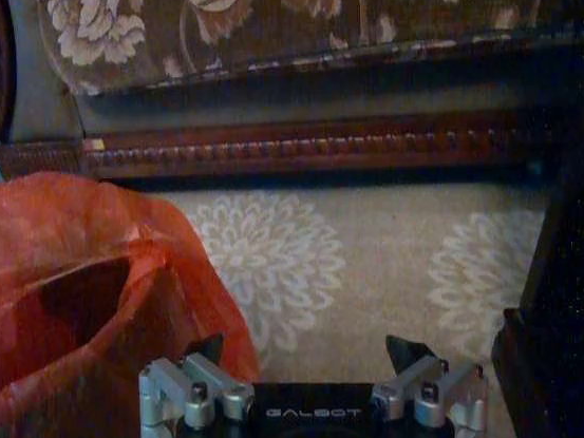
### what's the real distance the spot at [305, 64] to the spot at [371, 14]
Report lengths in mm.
I'd say 125 millimeters.

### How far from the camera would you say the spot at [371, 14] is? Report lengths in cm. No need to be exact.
Maybe 58 centimeters.

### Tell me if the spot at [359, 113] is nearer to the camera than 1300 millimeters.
Yes

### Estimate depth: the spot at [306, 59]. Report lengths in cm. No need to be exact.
About 62 centimeters.

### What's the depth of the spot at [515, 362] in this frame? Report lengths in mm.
Maybe 443 millimeters.

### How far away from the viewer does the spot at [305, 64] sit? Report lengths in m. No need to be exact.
The camera is 0.62 meters from the spot at [305, 64].

